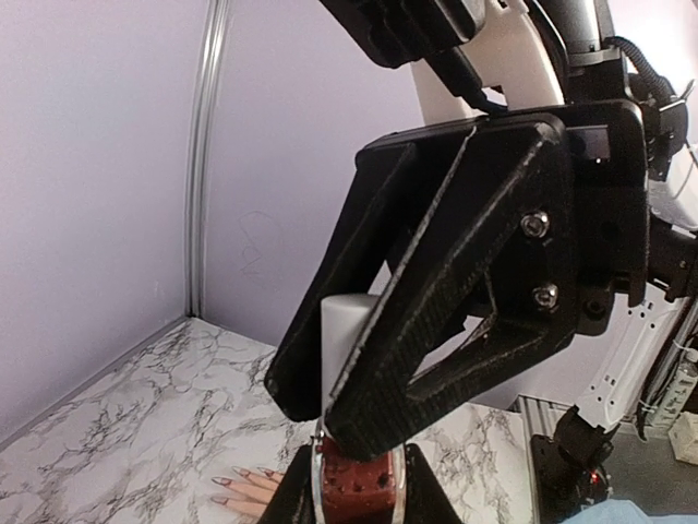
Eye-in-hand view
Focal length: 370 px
**Question:** From the camera's point of view, is the spot at pixel (574, 217) or the spot at pixel (131, 331) farther away? Use a full sentence.
**Answer:** When the spot at pixel (131, 331) and the spot at pixel (574, 217) are compared by camera distance, the farther is the spot at pixel (131, 331).

**Question:** How far does the spot at pixel (494, 347) lie from the point of view of this shot? Use a full sentence.
**Answer:** The spot at pixel (494, 347) has a depth from the camera of 8.6 cm.

**Question:** How far does the spot at pixel (407, 401) lie from the point of view of this shot? Use a full sentence.
**Answer:** The image puts the spot at pixel (407, 401) at a depth of 6.7 cm.

**Question:** Checking: how far is the spot at pixel (407, 401) from the spot at pixel (131, 331)? Use a full sentence.
**Answer:** Taking depth into account, the spot at pixel (407, 401) and the spot at pixel (131, 331) are 71.0 cm apart.

